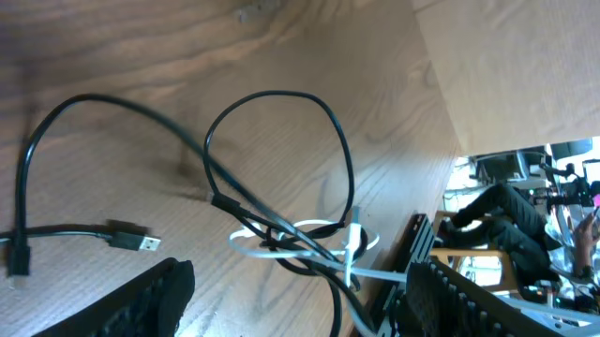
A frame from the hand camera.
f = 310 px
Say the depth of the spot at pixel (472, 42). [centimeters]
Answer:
70.7 cm.
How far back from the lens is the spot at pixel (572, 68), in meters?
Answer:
0.635 m.
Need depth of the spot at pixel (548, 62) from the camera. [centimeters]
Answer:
65.1 cm.
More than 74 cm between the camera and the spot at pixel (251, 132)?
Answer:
No.
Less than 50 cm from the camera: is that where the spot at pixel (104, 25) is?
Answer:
Yes.
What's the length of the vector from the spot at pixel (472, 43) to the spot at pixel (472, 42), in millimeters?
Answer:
2 mm.
